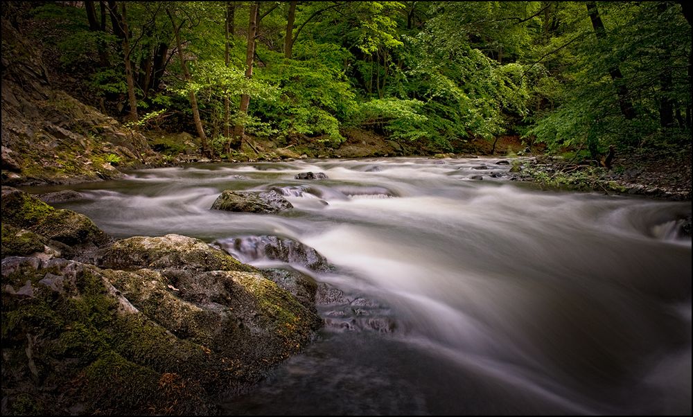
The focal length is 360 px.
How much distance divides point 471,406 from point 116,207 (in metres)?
5.75

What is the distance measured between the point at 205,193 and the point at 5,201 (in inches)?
156

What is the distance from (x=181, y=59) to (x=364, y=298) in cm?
1072

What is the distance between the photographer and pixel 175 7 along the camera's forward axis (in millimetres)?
9148

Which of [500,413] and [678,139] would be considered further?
[678,139]

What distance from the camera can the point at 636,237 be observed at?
4.52m

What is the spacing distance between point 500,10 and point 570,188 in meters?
3.61

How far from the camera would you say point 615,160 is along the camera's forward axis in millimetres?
7770

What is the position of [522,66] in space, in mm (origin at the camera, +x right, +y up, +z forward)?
(4962, 4007, 10070)

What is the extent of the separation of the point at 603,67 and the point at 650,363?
5.93 metres

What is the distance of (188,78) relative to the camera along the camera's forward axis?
10977 millimetres

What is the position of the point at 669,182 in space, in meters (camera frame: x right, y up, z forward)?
(5.43, 0.44, 6.02)

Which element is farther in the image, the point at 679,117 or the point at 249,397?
the point at 679,117

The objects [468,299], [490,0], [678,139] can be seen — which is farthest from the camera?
[678,139]

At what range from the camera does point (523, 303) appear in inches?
121

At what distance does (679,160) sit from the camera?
6.54m

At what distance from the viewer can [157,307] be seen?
7.02 feet

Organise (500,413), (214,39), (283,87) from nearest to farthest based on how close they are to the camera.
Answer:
(500,413)
(214,39)
(283,87)

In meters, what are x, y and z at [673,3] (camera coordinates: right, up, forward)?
(5.10, 3.20, 5.57)

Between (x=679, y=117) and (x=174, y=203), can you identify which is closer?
(x=174, y=203)

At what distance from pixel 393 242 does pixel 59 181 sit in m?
6.64

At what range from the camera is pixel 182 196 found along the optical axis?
6.75 m

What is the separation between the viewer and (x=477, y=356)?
2.52 meters
